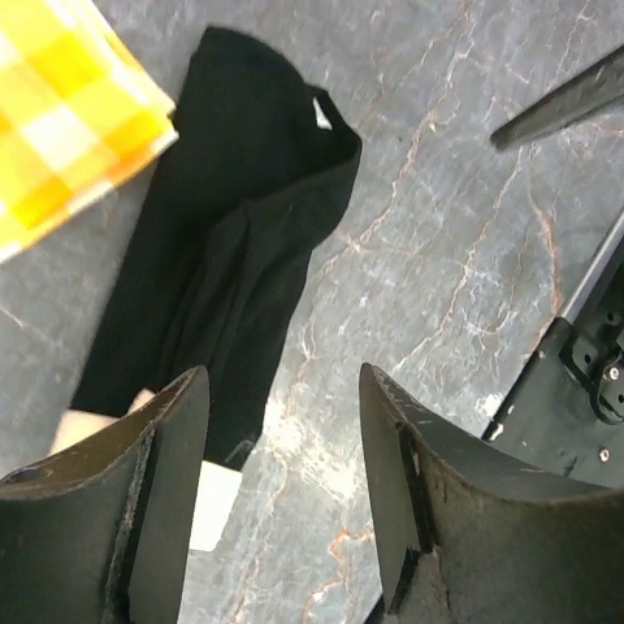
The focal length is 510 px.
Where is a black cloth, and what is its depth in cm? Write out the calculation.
Location: (252, 185)
Endpoints: (140, 217), (306, 275)
Size in the image = sqrt((306 - 140)^2 + (275 - 217)^2) = 176 px
True size: about 8.5 cm
Depth = focal length * true size / size in the image = 510 * 8.5 / 176 = 24.6 cm
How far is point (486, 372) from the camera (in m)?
0.32
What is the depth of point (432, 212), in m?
0.32
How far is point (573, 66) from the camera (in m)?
0.39
